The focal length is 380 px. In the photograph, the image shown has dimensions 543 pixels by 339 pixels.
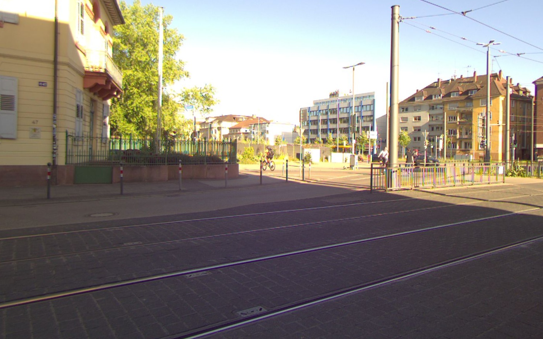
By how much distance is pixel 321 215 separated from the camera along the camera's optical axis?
8.03 metres

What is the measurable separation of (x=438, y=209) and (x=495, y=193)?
495cm

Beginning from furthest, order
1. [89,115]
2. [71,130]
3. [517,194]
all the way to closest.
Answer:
[89,115] > [71,130] > [517,194]

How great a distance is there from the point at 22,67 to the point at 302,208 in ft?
36.7

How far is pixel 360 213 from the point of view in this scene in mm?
8408

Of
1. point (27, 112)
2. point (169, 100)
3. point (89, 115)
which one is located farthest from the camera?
point (169, 100)

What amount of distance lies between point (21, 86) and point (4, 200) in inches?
200

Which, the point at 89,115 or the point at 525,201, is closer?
the point at 525,201

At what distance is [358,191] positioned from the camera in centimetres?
1214

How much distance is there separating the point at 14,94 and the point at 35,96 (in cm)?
60

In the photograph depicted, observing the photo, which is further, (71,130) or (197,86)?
(197,86)

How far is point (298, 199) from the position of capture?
10213 millimetres

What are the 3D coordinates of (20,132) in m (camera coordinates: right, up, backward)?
(-8.69, 1.25, -13.48)

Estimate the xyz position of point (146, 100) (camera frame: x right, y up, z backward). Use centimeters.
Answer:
(-1810, 969, -5547)

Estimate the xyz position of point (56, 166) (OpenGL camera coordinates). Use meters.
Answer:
(-7.78, 0.11, -14.07)

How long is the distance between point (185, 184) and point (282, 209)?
21.8ft

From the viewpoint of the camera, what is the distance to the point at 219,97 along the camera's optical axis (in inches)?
2409

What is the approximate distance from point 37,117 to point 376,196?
39.0 ft

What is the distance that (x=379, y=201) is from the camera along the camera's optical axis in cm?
1024

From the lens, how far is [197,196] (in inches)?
454

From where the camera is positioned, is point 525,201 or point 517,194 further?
point 517,194

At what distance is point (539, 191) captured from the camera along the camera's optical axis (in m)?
13.1

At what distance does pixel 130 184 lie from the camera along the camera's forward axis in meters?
13.8
